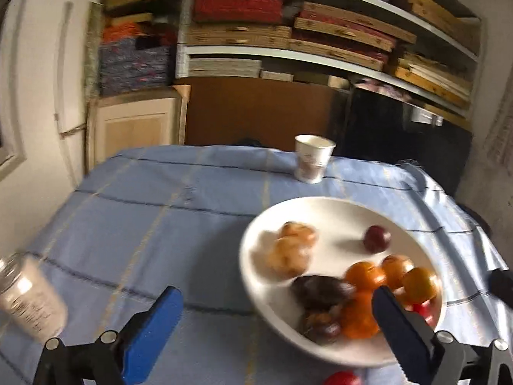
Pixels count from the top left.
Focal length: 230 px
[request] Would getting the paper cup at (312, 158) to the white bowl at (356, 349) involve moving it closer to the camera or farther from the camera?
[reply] Closer
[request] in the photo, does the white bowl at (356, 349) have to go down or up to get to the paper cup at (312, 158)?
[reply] Up
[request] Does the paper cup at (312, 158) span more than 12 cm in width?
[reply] No
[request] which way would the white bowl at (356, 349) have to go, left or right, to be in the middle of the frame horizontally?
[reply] Left
